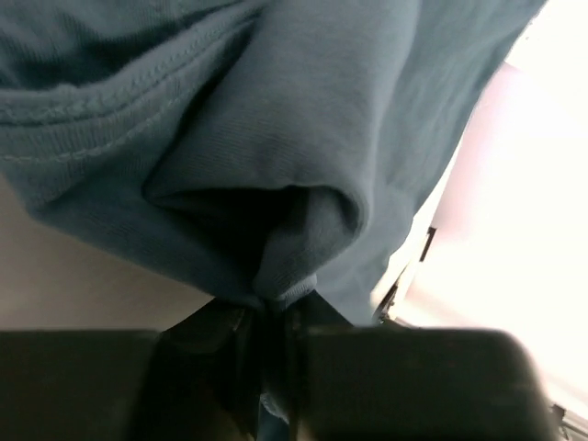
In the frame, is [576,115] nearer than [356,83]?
No

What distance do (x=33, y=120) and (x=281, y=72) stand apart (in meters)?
0.052

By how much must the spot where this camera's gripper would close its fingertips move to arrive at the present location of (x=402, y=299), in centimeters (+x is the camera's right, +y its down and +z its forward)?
(29.6, 17.0, 77.3)

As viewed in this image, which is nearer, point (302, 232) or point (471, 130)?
point (302, 232)

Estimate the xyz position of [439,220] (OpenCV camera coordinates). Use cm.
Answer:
(33.6, -1.5, 80.5)

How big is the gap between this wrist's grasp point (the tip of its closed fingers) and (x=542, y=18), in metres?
0.398

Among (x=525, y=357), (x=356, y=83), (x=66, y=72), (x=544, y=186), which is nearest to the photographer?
(x=525, y=357)

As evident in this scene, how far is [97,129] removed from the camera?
0.070m

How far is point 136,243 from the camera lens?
0.295 feet

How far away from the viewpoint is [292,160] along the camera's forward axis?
0.085 m

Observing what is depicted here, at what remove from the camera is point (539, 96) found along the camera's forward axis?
60.4 centimetres

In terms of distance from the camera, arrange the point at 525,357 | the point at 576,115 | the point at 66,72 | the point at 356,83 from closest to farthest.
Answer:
1. the point at 525,357
2. the point at 66,72
3. the point at 356,83
4. the point at 576,115

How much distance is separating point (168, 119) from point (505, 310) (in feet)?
3.024

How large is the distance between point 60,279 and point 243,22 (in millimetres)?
77

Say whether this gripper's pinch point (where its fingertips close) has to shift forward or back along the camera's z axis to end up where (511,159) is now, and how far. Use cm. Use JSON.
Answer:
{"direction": "forward", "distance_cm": 52.1}

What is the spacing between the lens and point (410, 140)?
0.688ft

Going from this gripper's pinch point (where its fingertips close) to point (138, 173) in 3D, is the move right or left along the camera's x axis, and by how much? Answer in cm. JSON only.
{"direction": "left", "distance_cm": 3.1}

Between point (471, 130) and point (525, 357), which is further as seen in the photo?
point (471, 130)

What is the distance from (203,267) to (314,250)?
1.23 inches

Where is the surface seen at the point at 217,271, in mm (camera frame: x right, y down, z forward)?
(-20, 13, 101)

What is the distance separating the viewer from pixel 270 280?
9.5cm

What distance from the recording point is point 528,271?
743 mm

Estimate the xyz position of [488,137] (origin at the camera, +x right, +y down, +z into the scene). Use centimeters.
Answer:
(37.6, -16.9, 67.5)

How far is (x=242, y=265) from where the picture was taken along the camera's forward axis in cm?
10.4

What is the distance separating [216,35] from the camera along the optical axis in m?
0.081

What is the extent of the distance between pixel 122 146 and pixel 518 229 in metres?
0.812
